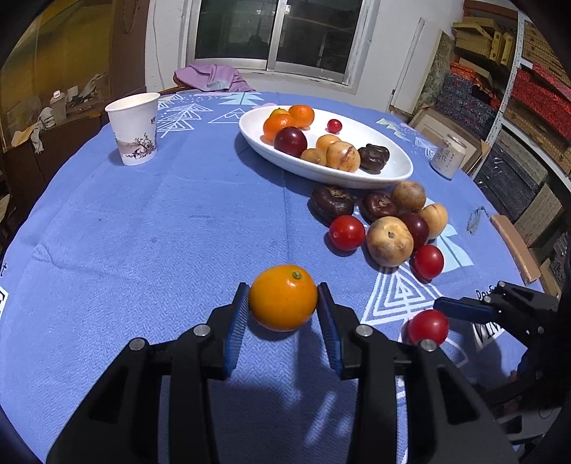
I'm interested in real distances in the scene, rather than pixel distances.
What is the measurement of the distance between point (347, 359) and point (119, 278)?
15.9cm

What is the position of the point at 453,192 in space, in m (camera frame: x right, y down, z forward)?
(0.344, -0.086, 0.336)

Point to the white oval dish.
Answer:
(400,175)

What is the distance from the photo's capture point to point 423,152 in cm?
45.4

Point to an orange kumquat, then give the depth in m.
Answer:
(283, 297), 0.103 m

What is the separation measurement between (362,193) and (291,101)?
1.217 feet

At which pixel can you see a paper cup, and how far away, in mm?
(134,129), 193 mm

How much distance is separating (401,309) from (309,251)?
0.304 feet

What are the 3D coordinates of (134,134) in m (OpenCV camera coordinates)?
(-0.177, -0.120, 0.198)

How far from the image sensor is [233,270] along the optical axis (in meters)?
0.16

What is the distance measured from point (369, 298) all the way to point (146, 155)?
0.30 meters

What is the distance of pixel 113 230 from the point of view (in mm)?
155

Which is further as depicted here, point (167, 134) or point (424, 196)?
point (167, 134)

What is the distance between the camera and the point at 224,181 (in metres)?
0.22

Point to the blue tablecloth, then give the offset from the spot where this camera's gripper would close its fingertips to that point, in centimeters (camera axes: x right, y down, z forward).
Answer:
(143, 232), offset (-11.9, -3.7, 3.1)

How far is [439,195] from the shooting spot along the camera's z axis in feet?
1.01

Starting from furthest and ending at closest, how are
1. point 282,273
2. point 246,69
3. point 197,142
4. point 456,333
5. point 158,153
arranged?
point 246,69 > point 197,142 > point 158,153 > point 456,333 > point 282,273

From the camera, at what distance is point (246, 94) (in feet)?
1.59

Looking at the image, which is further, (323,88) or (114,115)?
(323,88)

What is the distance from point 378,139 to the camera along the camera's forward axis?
34.1 cm

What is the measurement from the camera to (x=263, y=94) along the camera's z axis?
19.53 inches
